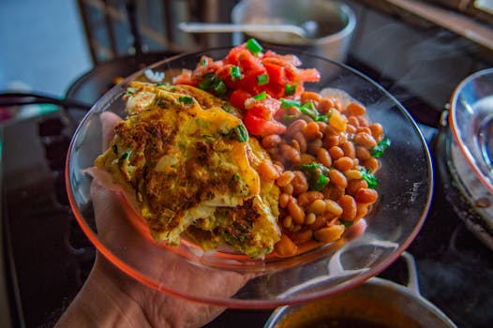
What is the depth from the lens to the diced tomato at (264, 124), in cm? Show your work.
Edge pixels: (244, 119), (285, 131)
Real size across the view ≈ 3.1 cm
Size in pixels = √((285 - 244)² + (131 - 119)²) = 43 px
Focal length ≈ 410 px
Distance from the camera = focal length × real size / size in pixels = 410 × 3.1 / 43 = 29.6 cm
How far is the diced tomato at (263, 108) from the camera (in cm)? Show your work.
Edge pixels: (246, 108), (280, 108)
Real size across the view ≈ 2.4 cm
Size in pixels = 280 - 246 = 34 px
Distance from the camera = focal length × real size / size in pixels = 410 × 2.4 / 34 = 28.9 cm
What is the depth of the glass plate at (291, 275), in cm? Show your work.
Edge pixels: (65, 177), (432, 177)
Real size across the view ≈ 23.2 cm
Size in pixels = 432 - 65 = 367 px
Distance from the camera = focal length × real size / size in pixels = 410 × 23.2 / 367 = 25.9 cm
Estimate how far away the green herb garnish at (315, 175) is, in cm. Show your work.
Edge pixels: (300, 169), (329, 169)
Real size across the view ≈ 2.1 cm
Size in pixels = 329 - 300 = 29 px
Distance from the camera = focal length × real size / size in pixels = 410 × 2.1 / 29 = 29.7 cm
